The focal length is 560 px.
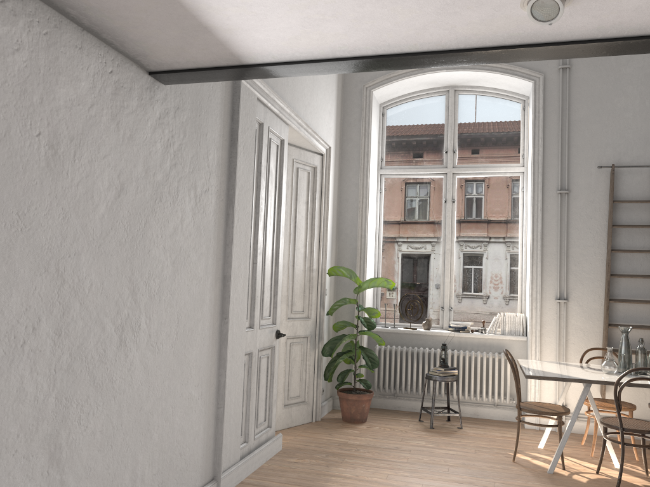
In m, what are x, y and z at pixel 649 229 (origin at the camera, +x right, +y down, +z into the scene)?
(3.33, -0.20, 5.77)

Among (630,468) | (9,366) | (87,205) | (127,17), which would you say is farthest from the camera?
(630,468)

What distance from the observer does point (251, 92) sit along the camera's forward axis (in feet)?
13.5

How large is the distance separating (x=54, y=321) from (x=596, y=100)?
5.77 m

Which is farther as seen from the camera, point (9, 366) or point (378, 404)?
point (378, 404)

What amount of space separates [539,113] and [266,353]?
3.95m

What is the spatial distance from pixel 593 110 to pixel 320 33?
15.4 feet

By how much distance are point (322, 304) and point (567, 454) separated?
2.70m

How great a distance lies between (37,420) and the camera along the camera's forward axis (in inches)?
85.9

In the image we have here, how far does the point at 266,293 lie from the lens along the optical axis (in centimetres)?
461

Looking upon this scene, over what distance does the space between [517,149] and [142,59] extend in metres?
5.09

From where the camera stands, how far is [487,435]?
5.56m

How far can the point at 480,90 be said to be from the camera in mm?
6817

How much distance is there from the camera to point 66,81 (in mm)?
2302

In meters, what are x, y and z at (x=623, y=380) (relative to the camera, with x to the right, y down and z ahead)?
(2.30, 1.02, 4.34)

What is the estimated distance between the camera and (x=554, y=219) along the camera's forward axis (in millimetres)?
6027

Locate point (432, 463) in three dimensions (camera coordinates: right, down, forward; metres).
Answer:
(0.88, 1.76, 4.61)

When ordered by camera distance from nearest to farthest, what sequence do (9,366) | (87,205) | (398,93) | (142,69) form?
1. (9,366)
2. (87,205)
3. (142,69)
4. (398,93)

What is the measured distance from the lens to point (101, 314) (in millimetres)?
2538

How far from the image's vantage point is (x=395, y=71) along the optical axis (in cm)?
662

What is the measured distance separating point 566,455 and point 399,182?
140 inches

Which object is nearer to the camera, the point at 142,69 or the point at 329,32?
the point at 329,32

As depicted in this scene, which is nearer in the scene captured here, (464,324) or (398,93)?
(464,324)
